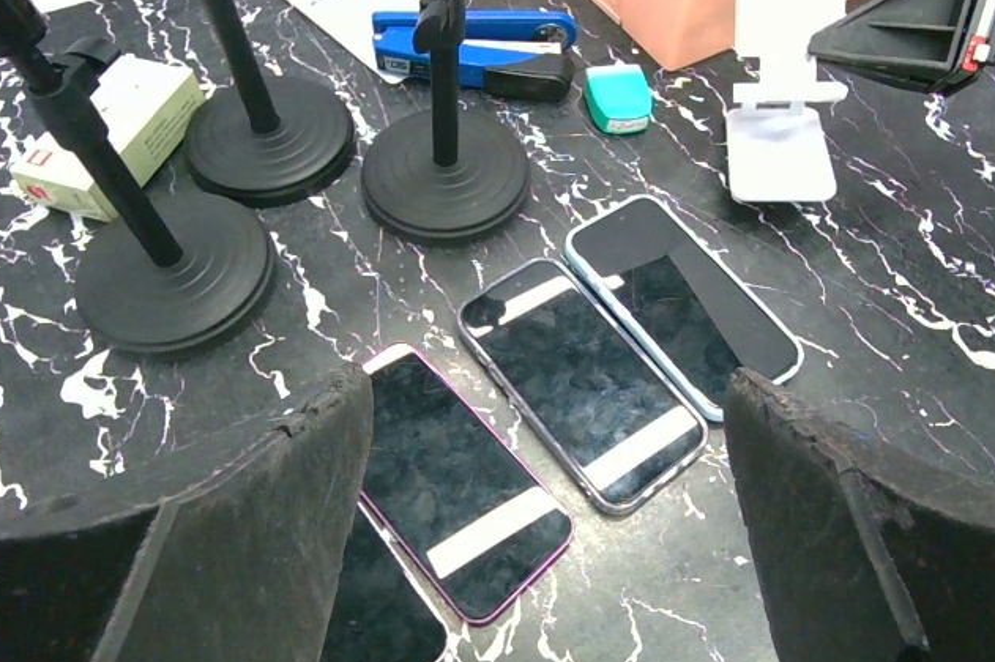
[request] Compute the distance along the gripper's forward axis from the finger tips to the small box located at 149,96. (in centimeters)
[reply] 29.9
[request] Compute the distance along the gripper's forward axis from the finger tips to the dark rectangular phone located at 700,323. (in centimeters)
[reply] 16.5
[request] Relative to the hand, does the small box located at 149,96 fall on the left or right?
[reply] left
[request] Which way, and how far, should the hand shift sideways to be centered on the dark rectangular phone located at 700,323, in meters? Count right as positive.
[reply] +0.087
